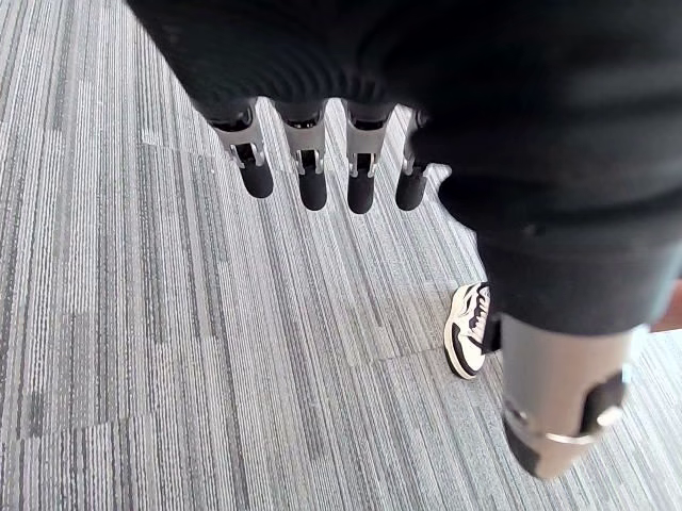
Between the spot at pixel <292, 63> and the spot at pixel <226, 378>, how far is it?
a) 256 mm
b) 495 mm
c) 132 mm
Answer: b) 495 mm
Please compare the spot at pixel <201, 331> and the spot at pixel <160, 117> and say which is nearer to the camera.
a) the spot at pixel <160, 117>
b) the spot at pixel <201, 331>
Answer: b) the spot at pixel <201, 331>
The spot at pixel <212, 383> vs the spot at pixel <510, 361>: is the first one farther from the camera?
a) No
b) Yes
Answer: b) Yes
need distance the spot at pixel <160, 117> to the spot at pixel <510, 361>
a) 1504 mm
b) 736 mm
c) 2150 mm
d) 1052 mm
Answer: b) 736 mm
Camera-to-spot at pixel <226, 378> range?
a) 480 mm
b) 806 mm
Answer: a) 480 mm
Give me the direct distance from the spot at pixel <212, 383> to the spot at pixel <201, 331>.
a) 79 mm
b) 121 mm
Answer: a) 79 mm
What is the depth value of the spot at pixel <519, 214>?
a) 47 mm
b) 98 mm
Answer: a) 47 mm
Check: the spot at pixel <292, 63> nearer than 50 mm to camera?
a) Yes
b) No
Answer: b) No
